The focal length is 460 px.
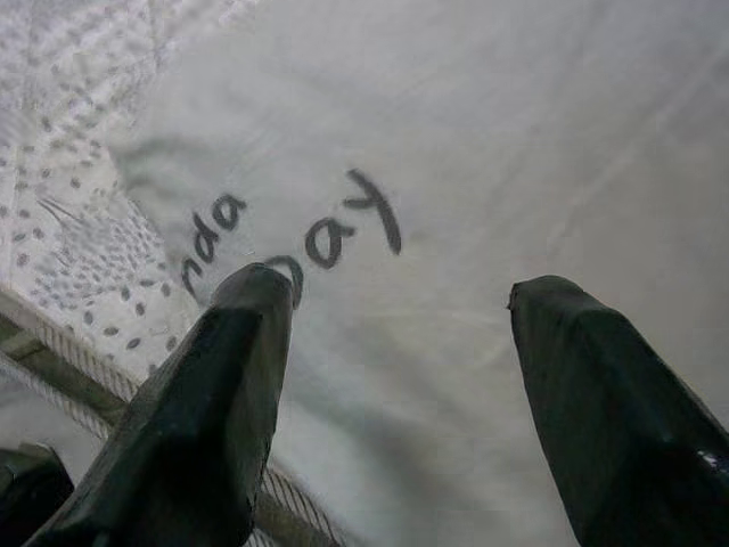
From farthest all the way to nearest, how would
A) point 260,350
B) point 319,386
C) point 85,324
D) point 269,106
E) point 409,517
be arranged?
point 85,324
point 269,106
point 319,386
point 409,517
point 260,350

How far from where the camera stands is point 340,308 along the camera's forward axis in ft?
0.499

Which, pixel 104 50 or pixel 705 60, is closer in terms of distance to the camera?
pixel 705 60

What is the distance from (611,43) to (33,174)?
34.8cm

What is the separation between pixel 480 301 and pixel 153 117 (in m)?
0.179

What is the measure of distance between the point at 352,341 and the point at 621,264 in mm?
82

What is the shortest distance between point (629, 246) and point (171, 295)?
243mm

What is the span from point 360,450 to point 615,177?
115 mm

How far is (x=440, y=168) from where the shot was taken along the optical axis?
0.150 meters

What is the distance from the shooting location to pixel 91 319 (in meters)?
0.270

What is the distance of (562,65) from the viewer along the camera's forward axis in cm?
15.6

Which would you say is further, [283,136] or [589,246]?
[283,136]

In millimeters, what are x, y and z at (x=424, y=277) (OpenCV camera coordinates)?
(18, 3, 142)

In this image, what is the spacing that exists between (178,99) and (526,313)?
0.614 ft

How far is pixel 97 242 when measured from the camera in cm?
29.3

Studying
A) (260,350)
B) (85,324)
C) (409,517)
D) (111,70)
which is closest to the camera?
(260,350)

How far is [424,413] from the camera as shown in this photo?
135 millimetres

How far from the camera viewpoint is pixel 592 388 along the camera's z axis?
69 millimetres

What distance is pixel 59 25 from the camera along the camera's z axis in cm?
38.9

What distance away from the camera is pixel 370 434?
5.64 inches

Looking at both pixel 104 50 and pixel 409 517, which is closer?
pixel 409 517

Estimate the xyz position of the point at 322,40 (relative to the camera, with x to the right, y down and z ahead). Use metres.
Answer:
(-0.018, -0.091, 0.187)

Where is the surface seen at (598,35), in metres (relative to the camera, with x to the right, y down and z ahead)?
(0.079, -0.079, 0.159)
